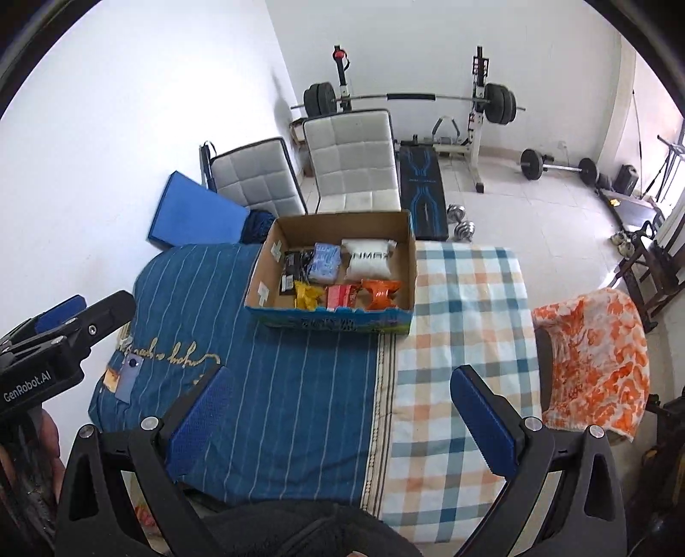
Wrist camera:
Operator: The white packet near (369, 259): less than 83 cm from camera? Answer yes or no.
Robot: yes
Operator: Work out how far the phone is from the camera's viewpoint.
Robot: 55.4 cm
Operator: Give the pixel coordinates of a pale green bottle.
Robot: not found
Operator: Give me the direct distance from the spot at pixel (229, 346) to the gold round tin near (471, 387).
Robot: not found
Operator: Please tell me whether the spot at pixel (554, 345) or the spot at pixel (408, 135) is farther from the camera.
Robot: the spot at pixel (408, 135)
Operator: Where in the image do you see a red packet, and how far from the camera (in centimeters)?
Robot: (341, 297), 54.4 cm
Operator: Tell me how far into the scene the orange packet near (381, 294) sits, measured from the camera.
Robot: 50.5 cm
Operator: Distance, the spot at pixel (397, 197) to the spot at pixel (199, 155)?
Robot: 91.6 cm
